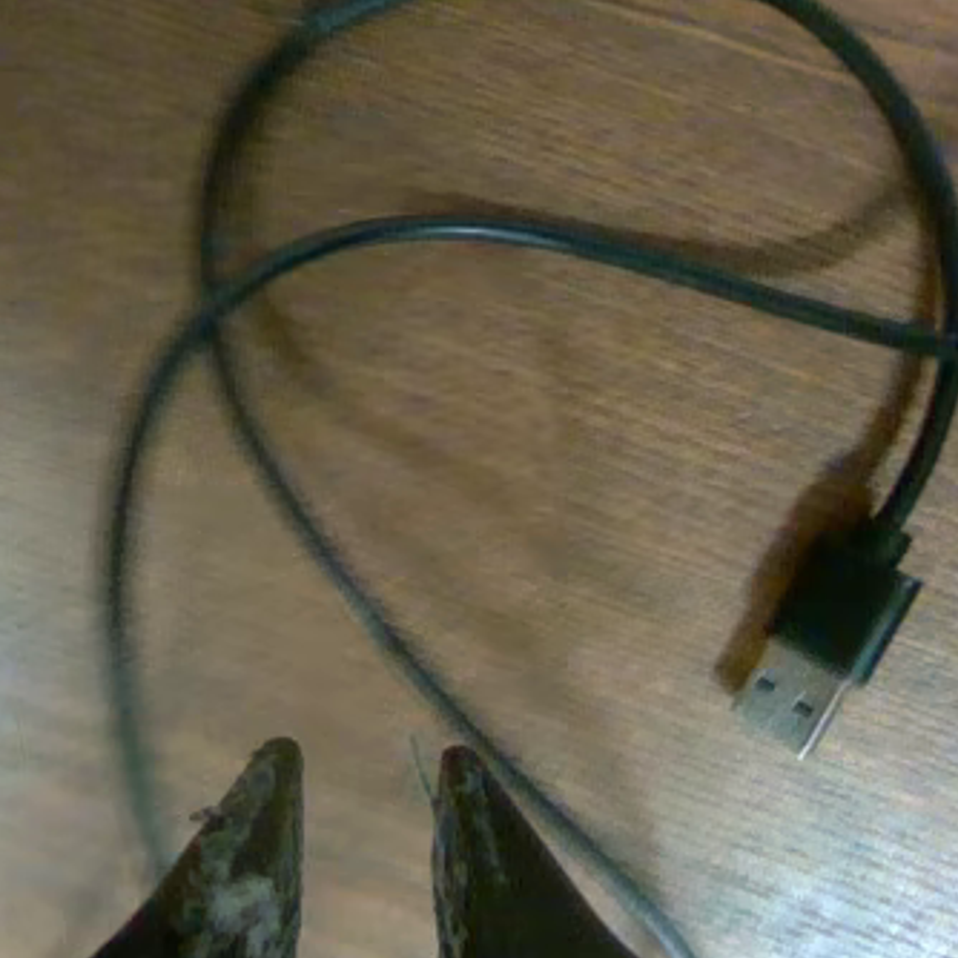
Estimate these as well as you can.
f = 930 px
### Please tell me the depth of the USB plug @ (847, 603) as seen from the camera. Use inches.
Estimated at 5.2 in.

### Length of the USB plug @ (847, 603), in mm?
Somewhere around 34 mm.

